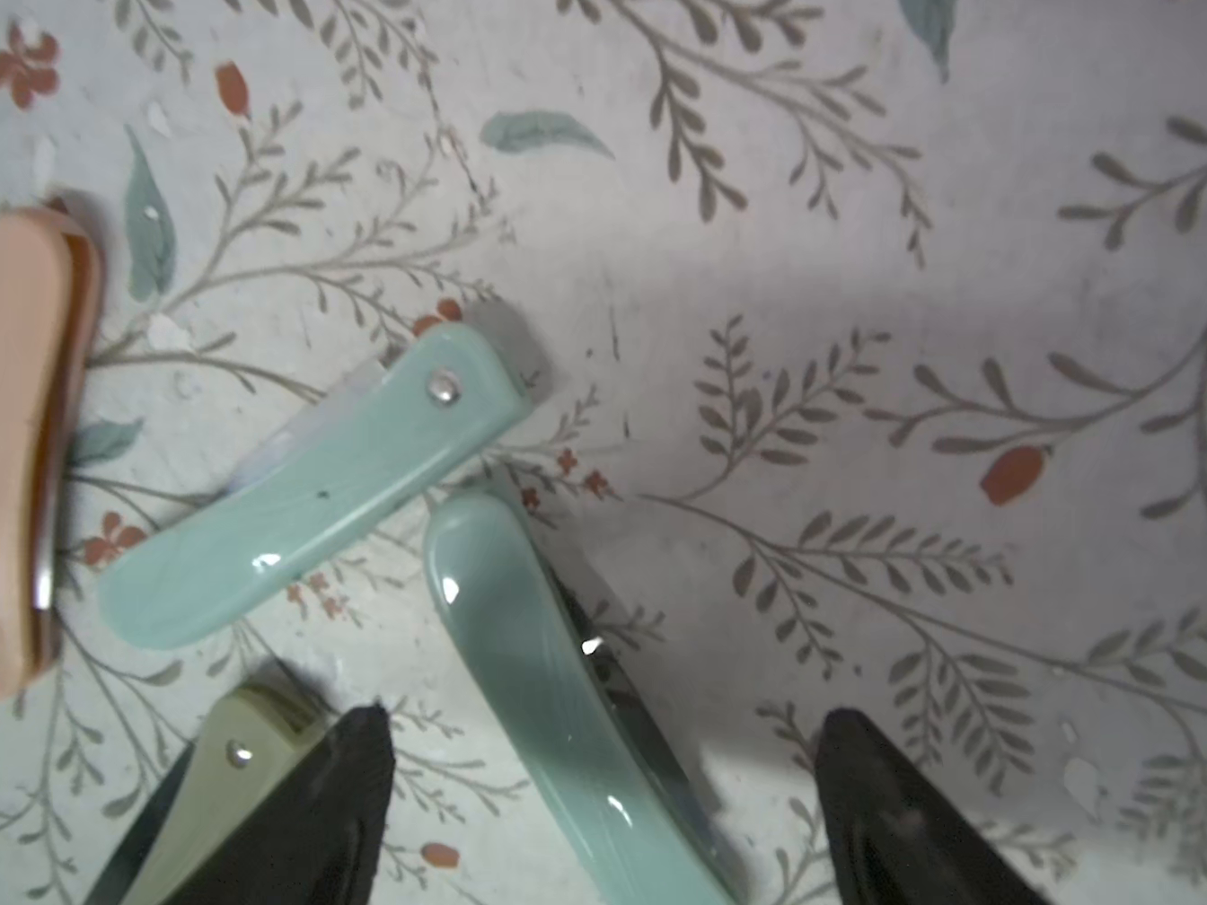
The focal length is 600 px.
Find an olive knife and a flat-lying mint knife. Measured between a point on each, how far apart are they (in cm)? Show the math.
Olive knife: at (226, 772), depth ≈ 12.3 cm
Flat-lying mint knife: at (563, 697), depth ≈ 10.9 cm
Offset across the image ≈ 7.3 cm
Depth offset = 12.3 − 10.9 = 1.4 cm
Total distance = √(offset across the image² + depth offset²) = √(7.3² + 1.4²) = 7.4 cm
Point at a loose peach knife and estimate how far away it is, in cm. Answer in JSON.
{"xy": [4, 453], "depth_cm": 12.4}
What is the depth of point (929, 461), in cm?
10.5
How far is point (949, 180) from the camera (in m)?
0.10
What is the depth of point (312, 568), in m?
0.12
